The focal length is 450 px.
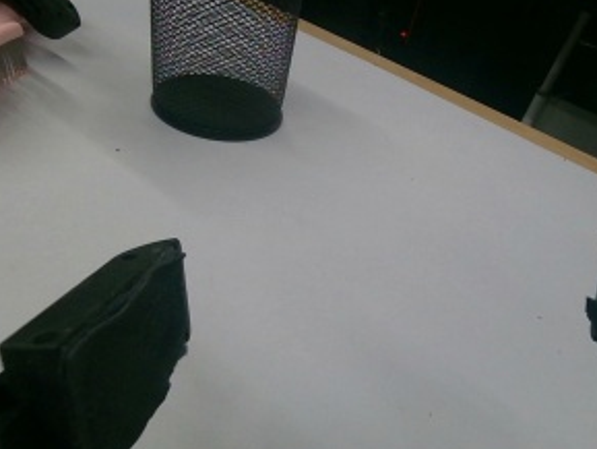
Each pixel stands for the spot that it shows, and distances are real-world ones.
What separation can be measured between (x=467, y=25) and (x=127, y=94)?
5.440ft

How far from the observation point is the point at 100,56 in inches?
13.11

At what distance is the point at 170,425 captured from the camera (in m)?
0.143

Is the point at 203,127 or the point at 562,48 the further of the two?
the point at 562,48

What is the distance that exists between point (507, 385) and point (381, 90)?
29.3 centimetres

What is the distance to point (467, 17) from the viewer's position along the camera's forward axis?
1620 mm

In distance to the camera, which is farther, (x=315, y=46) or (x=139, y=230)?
(x=315, y=46)

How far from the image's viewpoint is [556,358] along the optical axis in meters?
0.191

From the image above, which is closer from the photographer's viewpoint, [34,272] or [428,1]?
[34,272]

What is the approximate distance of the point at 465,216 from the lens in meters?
0.267

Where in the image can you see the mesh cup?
[220,50]

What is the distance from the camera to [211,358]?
16.4 centimetres

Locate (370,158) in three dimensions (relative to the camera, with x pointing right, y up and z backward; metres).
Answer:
(0.049, 0.044, -0.297)

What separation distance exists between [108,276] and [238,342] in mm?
100

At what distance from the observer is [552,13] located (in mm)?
1377

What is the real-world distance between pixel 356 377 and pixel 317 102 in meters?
0.237

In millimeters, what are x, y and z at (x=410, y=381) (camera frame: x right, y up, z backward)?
(43, -61, -169)

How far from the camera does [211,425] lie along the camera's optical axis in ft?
0.477
